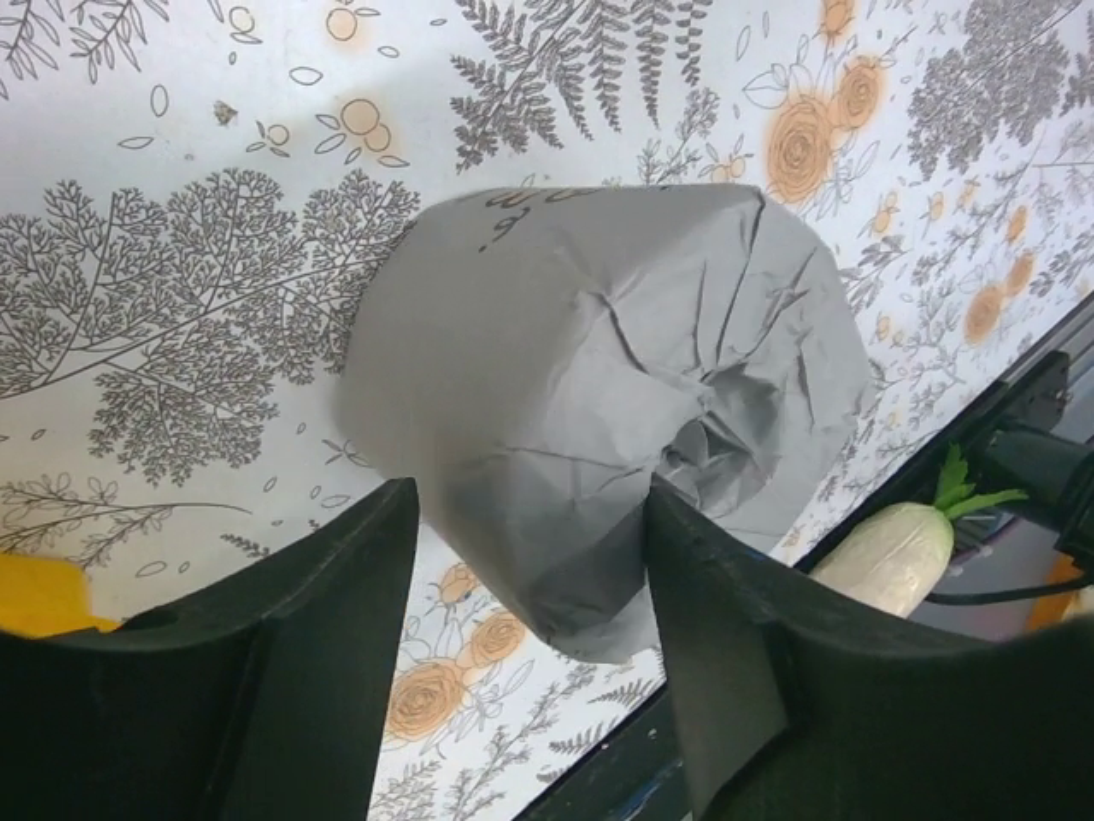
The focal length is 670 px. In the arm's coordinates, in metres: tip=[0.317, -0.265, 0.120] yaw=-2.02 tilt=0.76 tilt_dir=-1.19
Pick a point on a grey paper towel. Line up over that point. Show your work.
Grey paper towel: pixel (559, 346)
Going straight down, the gripper lands at: (527, 497)
Offset right in the image ≈ -0.001 m
Offset up in the image ≈ 0.037 m
Image right, in the arm's axes = (cos(yaw), sin(yaw)) = (cos(-2.02), sin(-2.02)) = (-0.434, -0.901)
Image up, in the arm's axes = (-sin(yaw), cos(yaw)) = (0.901, -0.434)
Move = offset right × image right + offset up × image up = -0.001 × (-0.434, -0.901) + 0.037 × (0.901, -0.434) = (0.034, -0.015) m
New position = tip + move = (0.317, -0.265) + (0.034, -0.015) = (0.351, -0.280) m
Length of the move = √(0.034² + (-0.015)²) = 0.037 m
Lined up before moving (within 0.02 m)? 0.037 ≥ 0.02, so no
